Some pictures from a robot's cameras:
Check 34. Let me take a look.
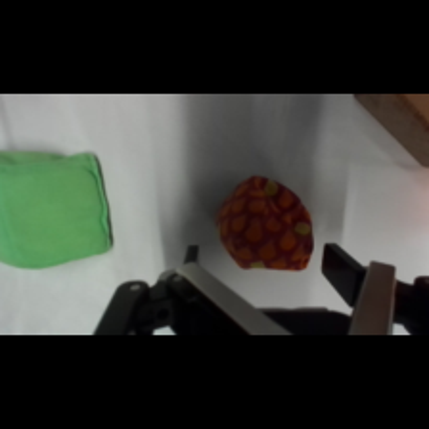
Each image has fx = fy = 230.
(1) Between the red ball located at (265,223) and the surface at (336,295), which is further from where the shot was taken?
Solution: surface at (336,295)
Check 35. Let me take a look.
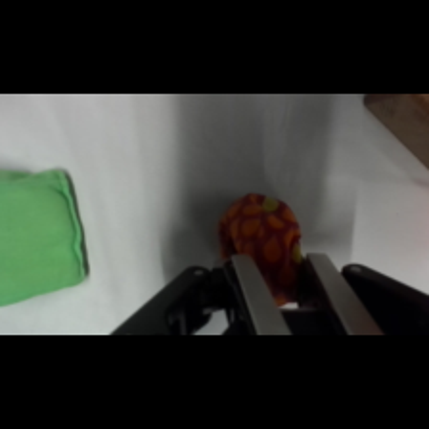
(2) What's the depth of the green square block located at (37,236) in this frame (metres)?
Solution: 0.149
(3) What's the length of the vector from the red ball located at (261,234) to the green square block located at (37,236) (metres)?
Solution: 0.141
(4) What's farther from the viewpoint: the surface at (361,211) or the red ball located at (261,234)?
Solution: surface at (361,211)
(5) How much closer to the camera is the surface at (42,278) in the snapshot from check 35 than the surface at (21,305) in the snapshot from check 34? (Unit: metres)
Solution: 0.068
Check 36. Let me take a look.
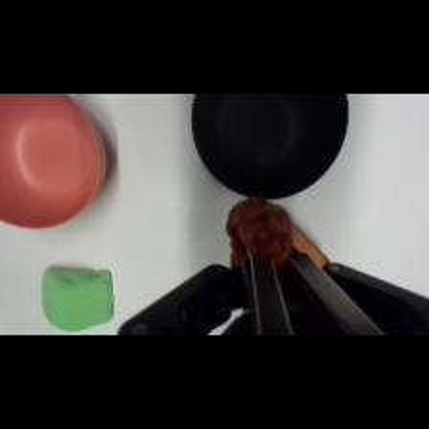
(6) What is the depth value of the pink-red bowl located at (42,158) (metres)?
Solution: 0.323
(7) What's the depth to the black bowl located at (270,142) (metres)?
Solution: 0.326
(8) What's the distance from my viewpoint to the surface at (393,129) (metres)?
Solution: 0.326
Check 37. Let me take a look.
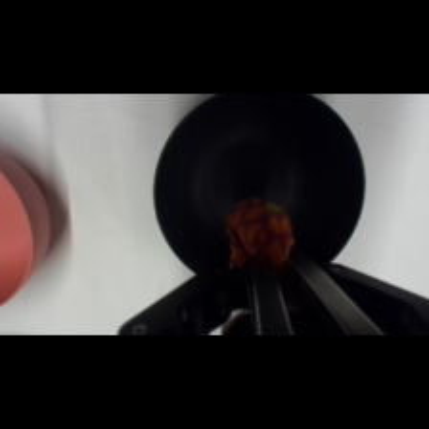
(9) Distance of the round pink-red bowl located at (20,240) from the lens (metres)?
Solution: 0.259
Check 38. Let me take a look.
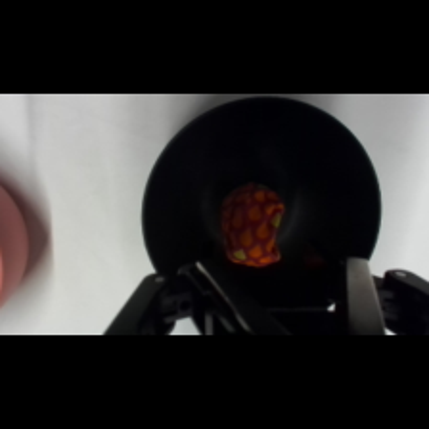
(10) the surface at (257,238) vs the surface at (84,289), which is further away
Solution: surface at (84,289)
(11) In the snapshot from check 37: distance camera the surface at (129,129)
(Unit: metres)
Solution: 0.239
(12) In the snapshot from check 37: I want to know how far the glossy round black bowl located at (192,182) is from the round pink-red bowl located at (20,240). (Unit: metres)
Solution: 0.206
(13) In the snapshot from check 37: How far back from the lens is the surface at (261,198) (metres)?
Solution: 0.254
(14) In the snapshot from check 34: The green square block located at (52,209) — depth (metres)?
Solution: 0.168
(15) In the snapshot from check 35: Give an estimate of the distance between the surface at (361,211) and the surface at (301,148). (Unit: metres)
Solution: 0.065
